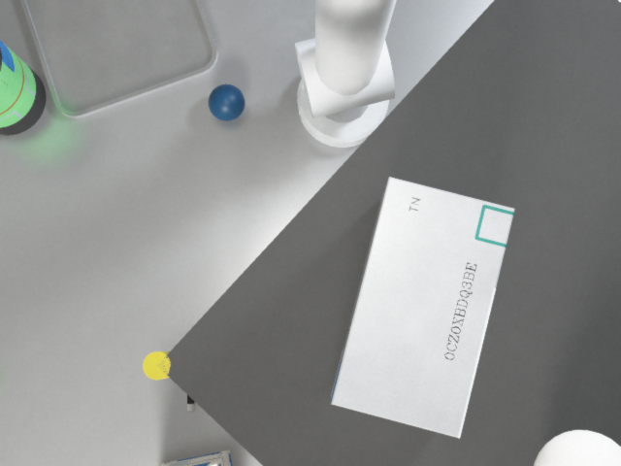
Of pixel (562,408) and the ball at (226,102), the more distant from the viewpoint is the ball at (226,102).
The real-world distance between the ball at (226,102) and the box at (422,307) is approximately 0.641m.
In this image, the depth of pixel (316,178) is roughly 1.129m.
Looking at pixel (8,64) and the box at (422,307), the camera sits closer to the box at (422,307).
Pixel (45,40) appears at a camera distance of 1.151m.
